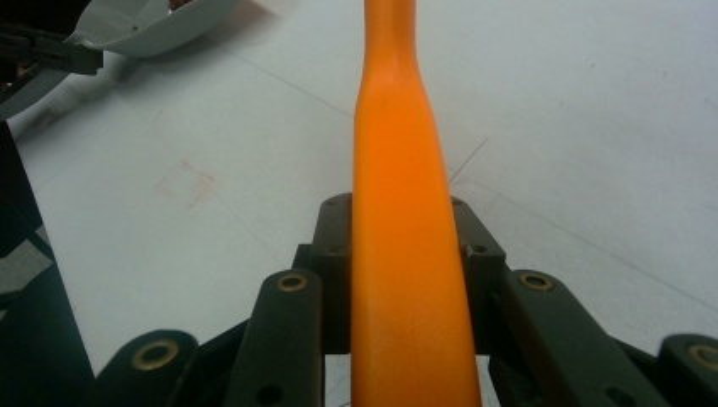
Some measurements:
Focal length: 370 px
Q: Depth check: which is nearer the camera, the surface at [412, 231] or the surface at [498, 70]? Reply in plain English.
A: The nearer one is the surface at [412, 231].
Q: Which of the surface at [138, 99] or the surface at [376, 299] is the shorter distance from the camera? Reply in plain English.
A: The surface at [376, 299] is closer.
Q: i need the depth for the surface at [63, 277]
Reply in plain English.
A: The depth is 23.9 cm.
